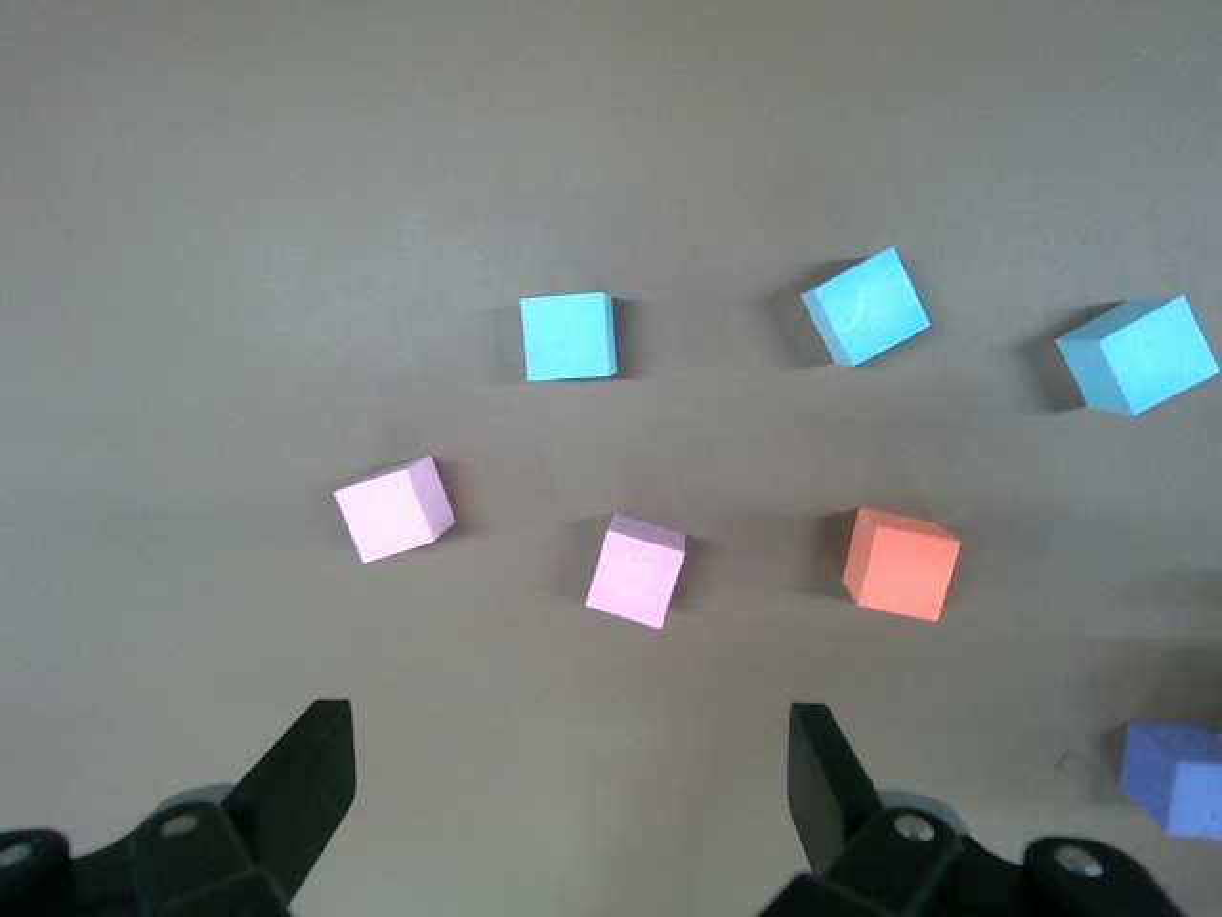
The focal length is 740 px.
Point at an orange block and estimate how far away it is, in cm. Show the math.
Position in the image: (902, 554)
Opposite edges: (848, 553), (951, 575)
Size in the image = √((951 - 848)² + (575 - 553)²) = 105 px
True size ≈ 7.4 cm
Depth = focal length · true size / size in the image = 740 · 7.4 / 105 = 52.2 cm
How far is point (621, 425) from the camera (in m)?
0.597
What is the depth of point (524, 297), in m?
0.585
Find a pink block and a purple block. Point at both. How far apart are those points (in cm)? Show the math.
Pink block: at (396, 511), depth ≈ 56.3 cm
Purple block: at (1173, 763), depth ≈ 55.0 cm
Offset in the image plane ≈ 61.5 cm
Depth offset = 56.3 - 55.0 = 1.3 cm
Distance = √(offset in the image plane² + depth offset²) = √(61.5² + 1.3²) = 61.5 cm
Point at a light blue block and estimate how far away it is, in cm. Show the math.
Position in the image: (1142, 352)
Opposite edges: (1115, 308), (1162, 402)
Size in the image = √((1162 - 1115)² + (402 - 308)²) = 105 px
True size ≈ 7.5 cm
Depth = focal length · true size / size in the image = 740 · 7.5 / 105 = 52.9 cm
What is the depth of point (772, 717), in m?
0.630
